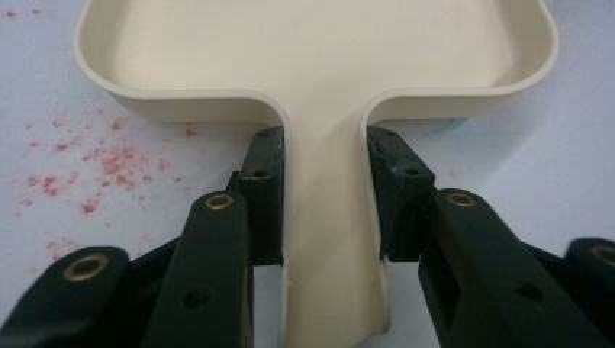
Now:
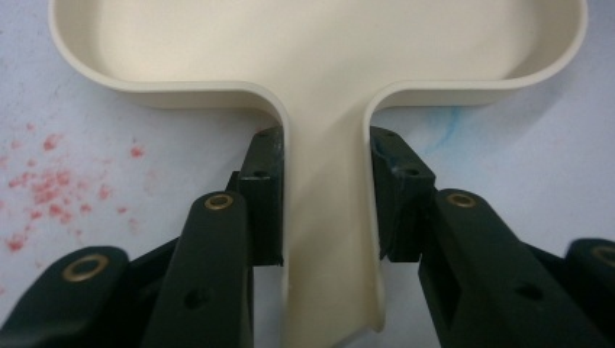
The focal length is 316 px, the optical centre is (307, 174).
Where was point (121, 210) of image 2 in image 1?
[177, 180]
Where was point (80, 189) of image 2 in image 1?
[142, 162]
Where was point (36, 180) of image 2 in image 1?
[106, 155]
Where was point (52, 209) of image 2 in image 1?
[119, 179]
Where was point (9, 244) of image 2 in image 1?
[83, 207]
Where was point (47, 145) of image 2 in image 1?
[114, 126]
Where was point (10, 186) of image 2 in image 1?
[84, 160]
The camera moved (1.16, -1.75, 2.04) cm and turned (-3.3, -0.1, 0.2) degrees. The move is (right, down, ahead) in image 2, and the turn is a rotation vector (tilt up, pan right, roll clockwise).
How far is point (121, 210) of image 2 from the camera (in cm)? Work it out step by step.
Match in image 1: (177, 180)
Lens distortion: small
Without the rotation = (177, 180) rotated by (3.3, 0.1, -0.2) degrees = (178, 162)
Parallax in x = 178 - 121 = 57 px
Pixels from centre = 178 - 307 = -129 px
Depth = (focal length * move right - pixels from centre * move ahead) / parallax = (316 * 1.16 - (-129) * 2.04) / 57 = (366.56 - (-263.16)) / 57 = 629.72 / 57 = 11.0 cm
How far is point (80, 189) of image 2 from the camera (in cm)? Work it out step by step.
Match in image 1: (142, 162)
Lens distortion: small
Without the rotation = (142, 162) rotated by (3.3, 0.1, -0.2) degrees = (142, 144)
Parallax in x = 142 - 80 = 62 px
Pixels from centre = 142 - 307 = -165 px
Depth = (focal length * move right - pixels from centre * move ahead) / parallax = (316 * 1.16 - (-165) * 2.04) / 62 = (366.56 - (-336.6)) / 62 = 703.16 / 62 = 11.3 cm
